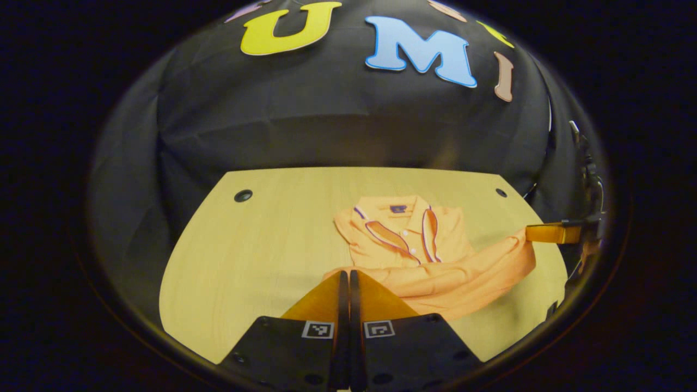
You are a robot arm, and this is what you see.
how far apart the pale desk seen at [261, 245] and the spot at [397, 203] My estimate is 0.331 meters.
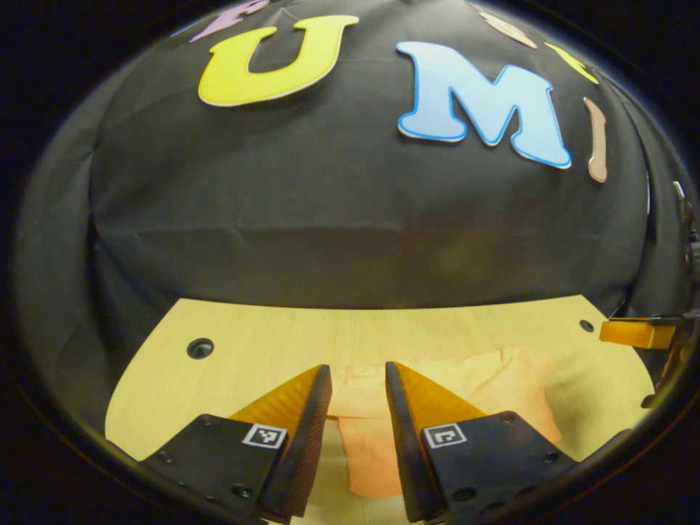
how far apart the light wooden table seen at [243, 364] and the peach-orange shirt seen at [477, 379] My estimate is 0.375 meters.
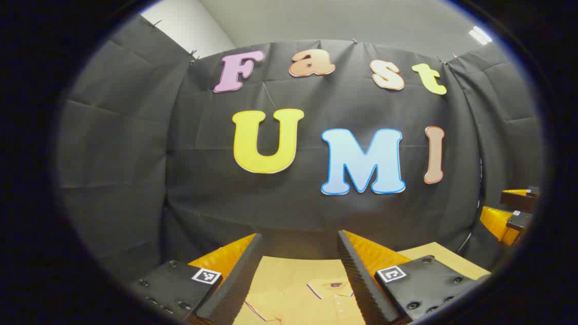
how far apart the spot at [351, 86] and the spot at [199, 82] My estimate is 1.081 meters.
